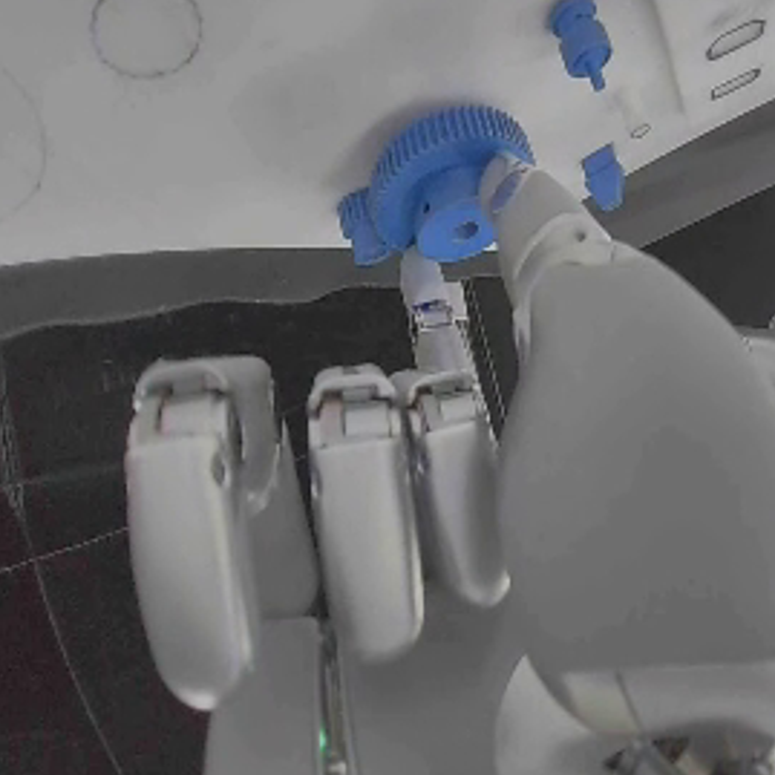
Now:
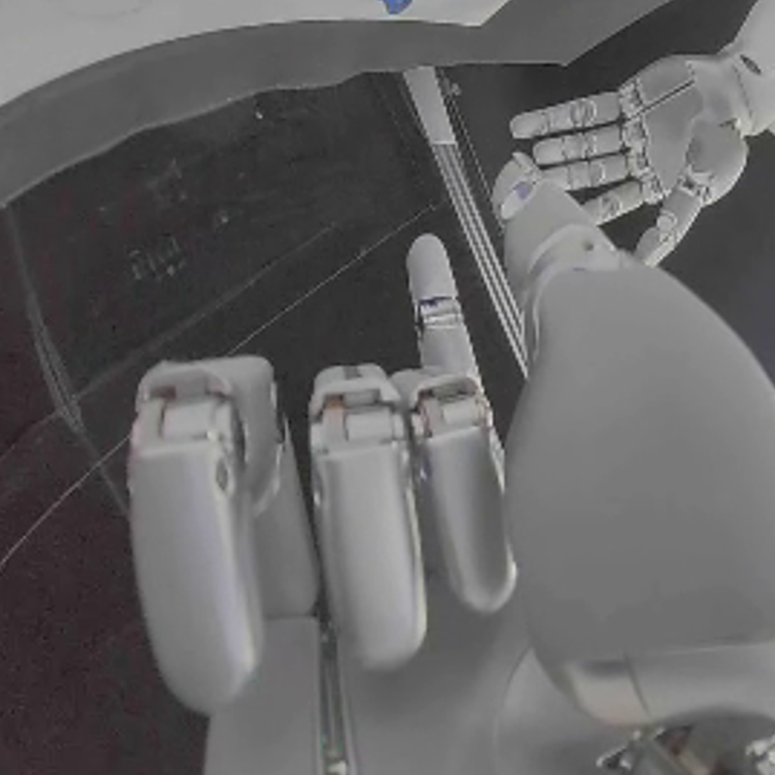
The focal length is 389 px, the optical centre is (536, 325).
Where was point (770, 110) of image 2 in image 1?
out of view
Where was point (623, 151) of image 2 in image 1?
hidden
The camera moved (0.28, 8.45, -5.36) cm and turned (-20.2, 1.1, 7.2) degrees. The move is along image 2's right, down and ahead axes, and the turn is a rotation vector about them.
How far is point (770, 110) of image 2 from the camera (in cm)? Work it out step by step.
In image 1: out of view, so can't triangulate
Estimated depth ≈ 25.6 cm
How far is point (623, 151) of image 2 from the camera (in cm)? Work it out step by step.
In image 1: hidden, so can't triangulate
Estimated depth ≈ 31.6 cm
